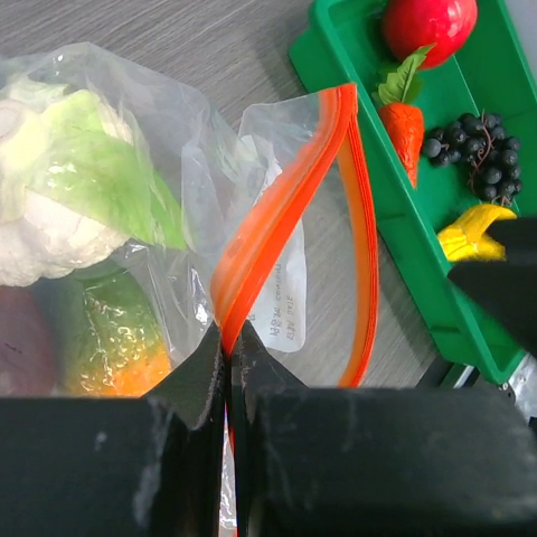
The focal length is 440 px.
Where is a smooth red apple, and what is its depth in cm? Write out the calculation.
Location: (414, 25)
Opposite edges: (383, 34), (470, 34)
Size in the image = 470 - 383 = 87 px
Actual size ≈ 7.6 cm
Depth = focal length * actual size / size in the image = 440 * 7.6 / 87 = 38.4 cm
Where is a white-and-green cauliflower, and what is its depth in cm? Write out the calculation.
Location: (44, 185)
Opposite edges: (13, 81), (59, 276)
Size in the image = sqrt((59 - 13)^2 + (276 - 81)^2) = 200 px
Actual size ≈ 9.6 cm
Depth = focal length * actual size / size in the image = 440 * 9.6 / 200 = 21.1 cm
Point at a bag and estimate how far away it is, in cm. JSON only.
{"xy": [88, 217], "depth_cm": 20.4}
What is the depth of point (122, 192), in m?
0.216
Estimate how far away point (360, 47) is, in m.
0.422
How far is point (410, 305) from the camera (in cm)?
43.8
